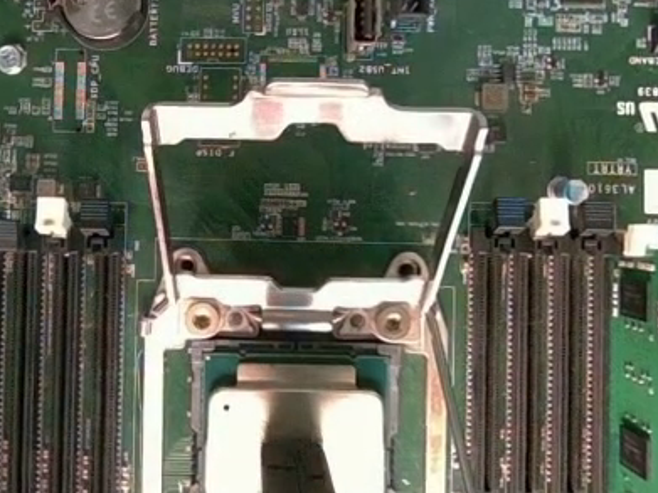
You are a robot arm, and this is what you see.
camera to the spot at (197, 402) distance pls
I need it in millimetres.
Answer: Its depth is about 165mm.
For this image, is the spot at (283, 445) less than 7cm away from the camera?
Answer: No
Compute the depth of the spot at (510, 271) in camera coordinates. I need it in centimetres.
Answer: It's about 17.0cm away.
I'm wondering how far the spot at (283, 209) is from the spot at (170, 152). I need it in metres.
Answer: I get 0.032m.
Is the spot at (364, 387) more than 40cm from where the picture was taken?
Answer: No
